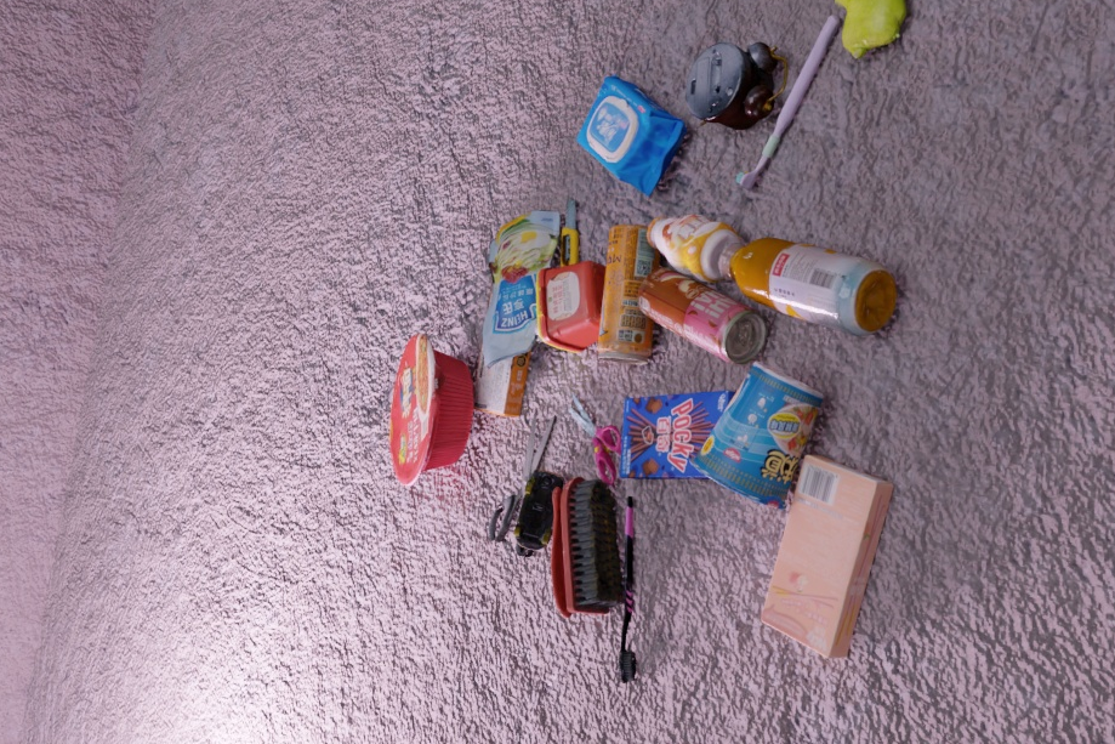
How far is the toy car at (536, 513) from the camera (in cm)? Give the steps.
Opposite edges: (548, 472), (527, 556)
True span across the view ≈ 9.9 cm
Span in pixels = √((548 - 527)² + (556 - 472)²) = 87 px
Focal length ≈ 1110 px
Depth = focal length · true span / span in pixels = 1110 · 9.9 / 87 = 126.3 cm
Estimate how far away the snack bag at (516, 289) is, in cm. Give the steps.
Opposite edges: (531, 211), (501, 360)
True span across the view ≈ 18.2 cm
Span in pixels = √((531 - 501)² + (360 - 211)²) = 152 px
Depth = focal length · true span / span in pixels = 1110 · 18.2 / 152 = 132.9 cm
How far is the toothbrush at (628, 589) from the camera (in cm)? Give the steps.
Opposite edges: (628, 496), (627, 683)
True span across the view ≈ 19.4 cm
Span in pixels = √((628 - 627)² + (683 - 496)²) = 187 px
Depth = focal length · true span / span in pixels = 1110 · 19.4 / 187 = 115.2 cm
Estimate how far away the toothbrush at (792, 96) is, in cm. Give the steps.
Opposite edges: (840, 17), (743, 189)
True span across the view ≈ 19.6 cm
Span in pixels = √((840 - 743)² + (189 - 17)²) = 197 px
Depth = focal length · true span / span in pixels = 1110 · 19.6 / 197 = 110.4 cm
